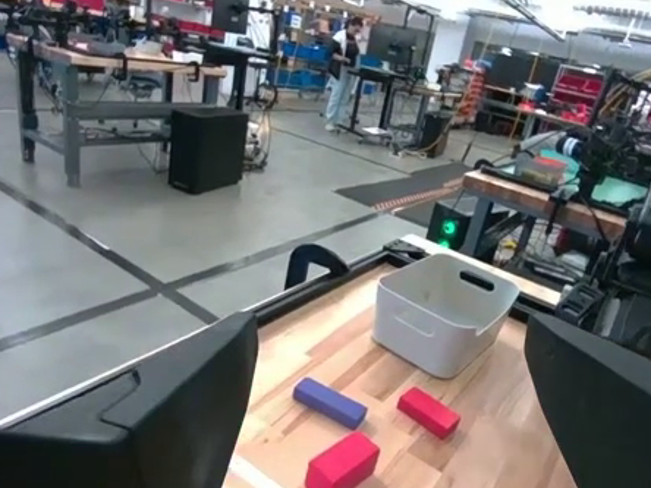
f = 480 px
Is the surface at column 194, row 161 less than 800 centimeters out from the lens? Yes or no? Yes.
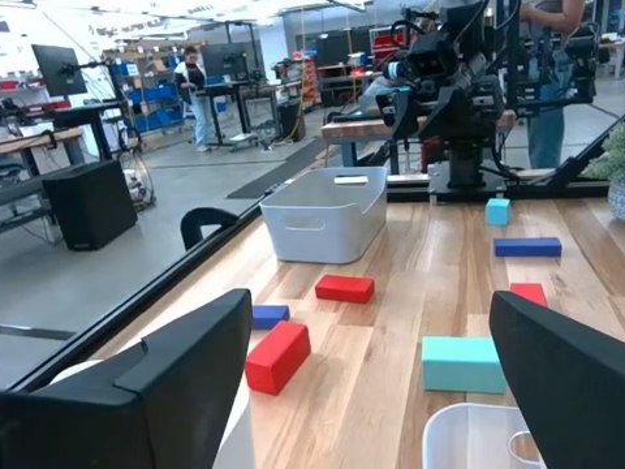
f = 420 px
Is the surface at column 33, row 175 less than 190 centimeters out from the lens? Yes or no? No.
